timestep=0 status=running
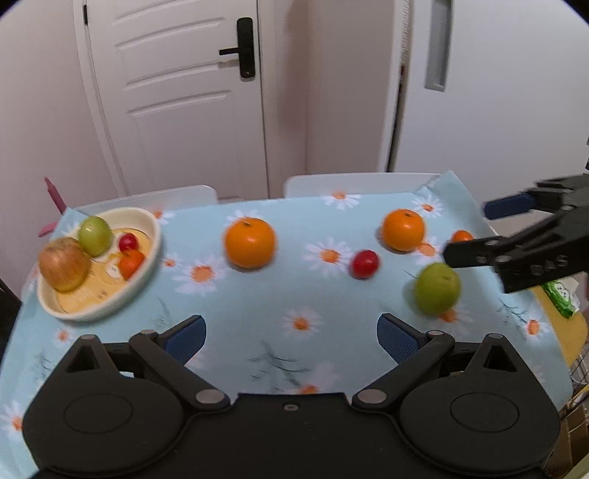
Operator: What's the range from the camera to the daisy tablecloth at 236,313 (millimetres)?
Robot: 271
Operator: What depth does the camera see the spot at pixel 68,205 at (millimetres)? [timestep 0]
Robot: 824
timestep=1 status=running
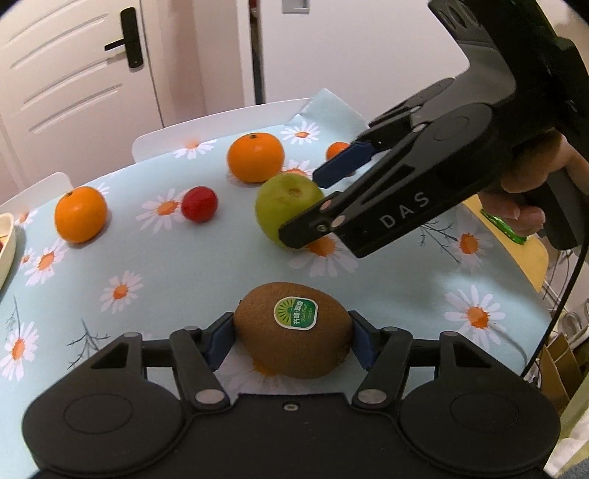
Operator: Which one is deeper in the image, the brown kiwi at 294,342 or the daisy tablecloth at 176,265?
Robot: daisy tablecloth
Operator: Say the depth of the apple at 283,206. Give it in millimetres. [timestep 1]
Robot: 178
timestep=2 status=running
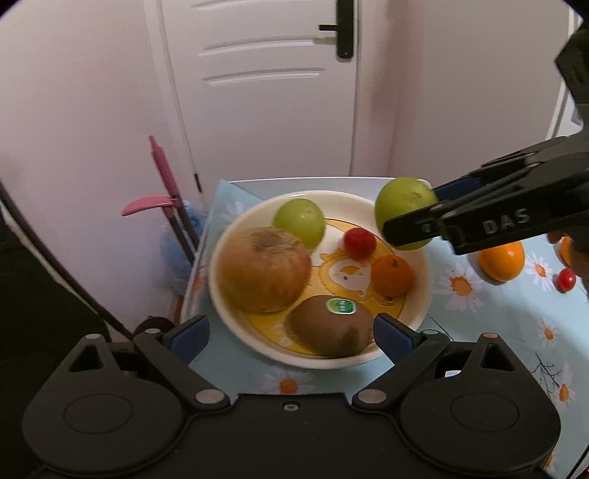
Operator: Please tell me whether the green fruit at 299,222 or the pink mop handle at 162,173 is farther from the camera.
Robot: pink mop handle
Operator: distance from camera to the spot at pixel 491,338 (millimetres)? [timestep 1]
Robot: 148
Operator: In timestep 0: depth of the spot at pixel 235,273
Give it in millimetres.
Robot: 311
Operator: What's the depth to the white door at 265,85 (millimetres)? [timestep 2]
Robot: 952
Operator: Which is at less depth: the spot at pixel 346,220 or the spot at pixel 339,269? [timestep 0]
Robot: spot at pixel 339,269
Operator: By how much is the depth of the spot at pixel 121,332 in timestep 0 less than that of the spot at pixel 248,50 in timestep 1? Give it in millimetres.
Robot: 76
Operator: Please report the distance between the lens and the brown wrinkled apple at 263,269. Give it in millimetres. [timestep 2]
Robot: 191
